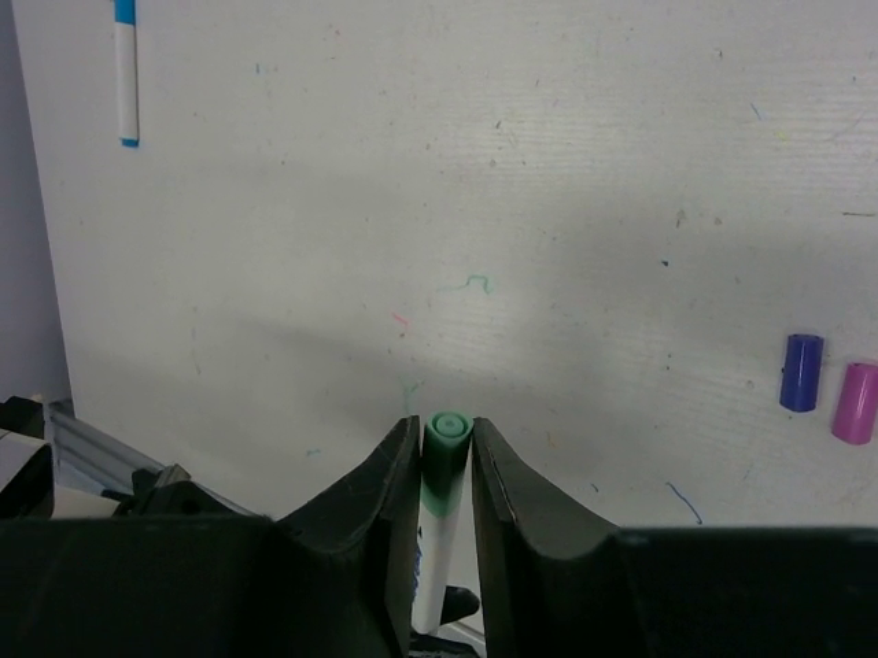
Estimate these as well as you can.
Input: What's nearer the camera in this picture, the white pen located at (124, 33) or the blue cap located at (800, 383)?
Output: The blue cap.
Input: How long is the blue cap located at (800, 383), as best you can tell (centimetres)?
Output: About 3.1 cm.
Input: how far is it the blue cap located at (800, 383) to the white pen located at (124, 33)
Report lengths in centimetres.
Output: About 51.3 cm.
